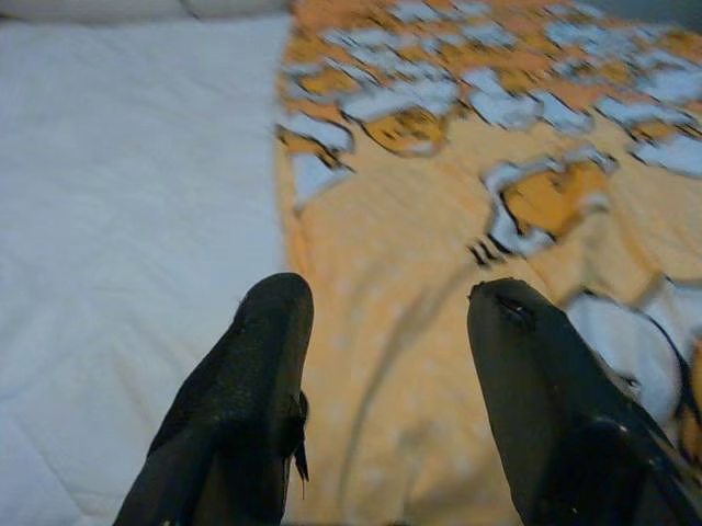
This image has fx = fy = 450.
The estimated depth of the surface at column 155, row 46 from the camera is 34in.
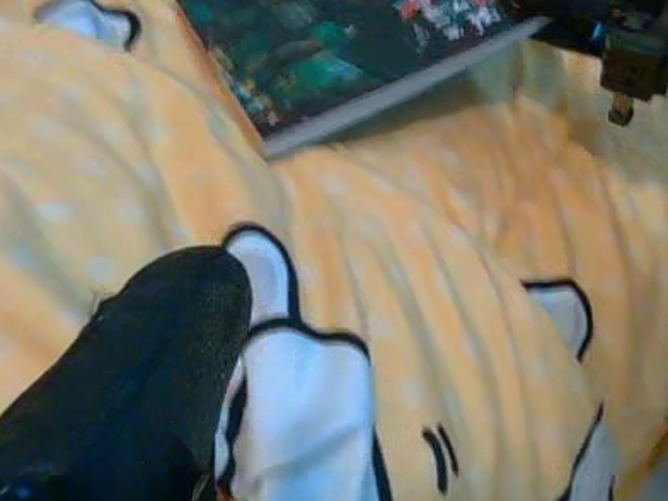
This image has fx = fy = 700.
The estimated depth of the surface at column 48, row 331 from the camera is 9in.
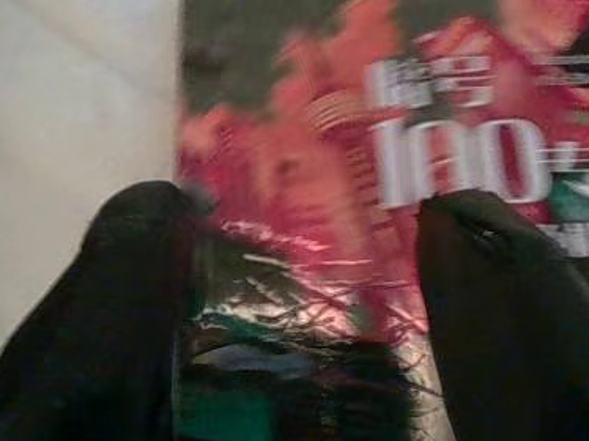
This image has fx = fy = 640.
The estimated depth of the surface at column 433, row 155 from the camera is 6in.
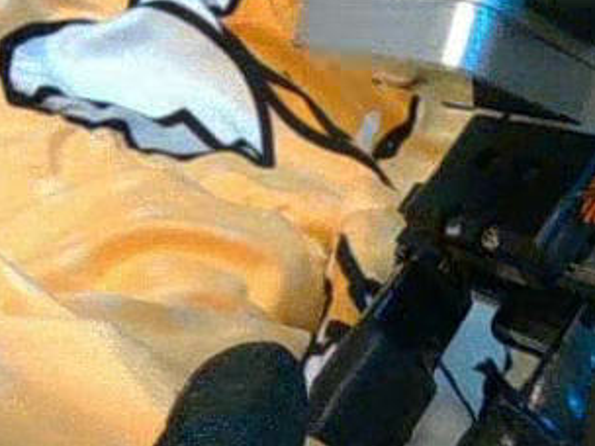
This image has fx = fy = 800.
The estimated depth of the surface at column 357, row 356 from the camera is 7in.
